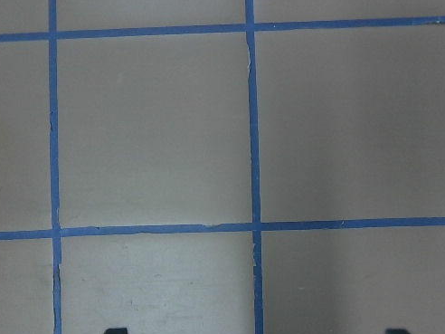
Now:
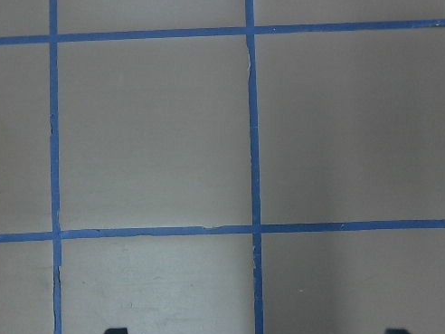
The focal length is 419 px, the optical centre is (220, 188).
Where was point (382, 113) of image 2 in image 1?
[382, 111]
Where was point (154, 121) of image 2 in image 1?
[153, 119]
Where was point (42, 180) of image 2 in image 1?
[41, 178]
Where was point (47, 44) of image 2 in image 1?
[46, 41]
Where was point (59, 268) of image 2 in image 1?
[59, 266]
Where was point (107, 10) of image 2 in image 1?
[106, 7]
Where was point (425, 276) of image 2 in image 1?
[425, 274]
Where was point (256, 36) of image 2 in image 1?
[256, 33]
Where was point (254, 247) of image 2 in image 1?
[254, 245]
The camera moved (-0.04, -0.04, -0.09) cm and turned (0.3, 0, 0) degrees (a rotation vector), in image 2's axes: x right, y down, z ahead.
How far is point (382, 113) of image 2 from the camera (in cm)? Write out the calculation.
Match in image 1: (382, 111)
Lens distortion: small
With the camera's turn undone = (382, 111) rotated by (-0.3, 0, 0) degrees = (382, 113)
Parallax in x = 382 - 382 = 0 px, too small to triangulate
Estimated depth: about 49.9 cm
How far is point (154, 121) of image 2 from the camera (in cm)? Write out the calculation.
Match in image 1: (153, 119)
Lens distortion: small
With the camera's turn undone = (153, 119) rotated by (-0.3, 0, 0) degrees = (153, 121)
Parallax in x = 153 - 154 = -1 px, too small to triangulate
Estimated depth: about 50.7 cm
